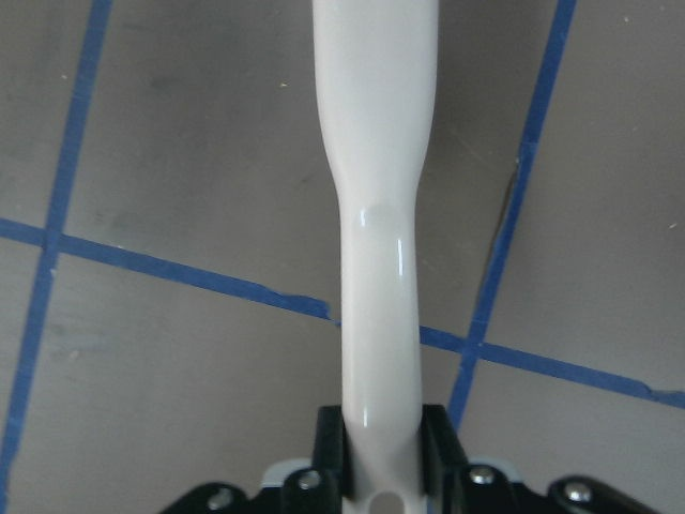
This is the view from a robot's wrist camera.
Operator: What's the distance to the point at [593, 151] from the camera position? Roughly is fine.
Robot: 0.27 meters
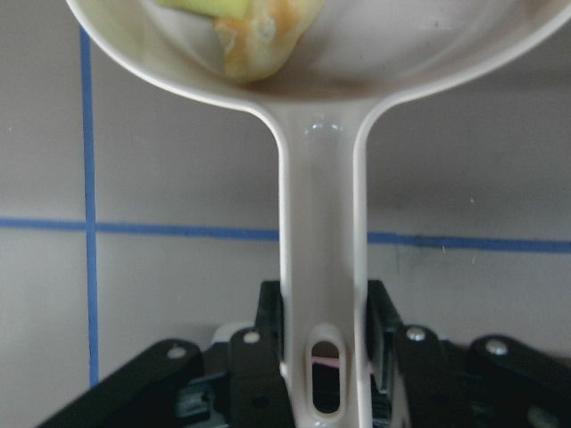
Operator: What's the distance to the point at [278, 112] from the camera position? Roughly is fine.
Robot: 0.16 meters
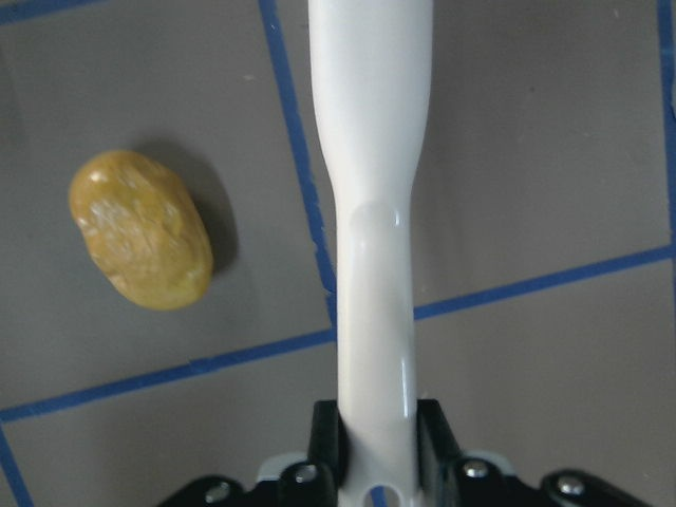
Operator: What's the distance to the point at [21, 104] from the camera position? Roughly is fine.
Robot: 0.28 meters
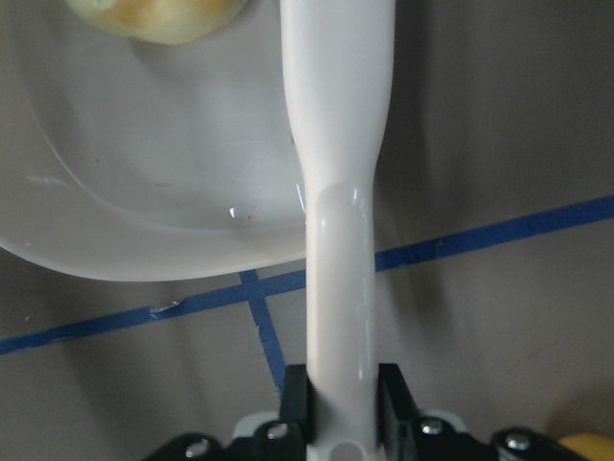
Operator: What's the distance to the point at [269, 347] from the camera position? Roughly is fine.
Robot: 0.24 meters
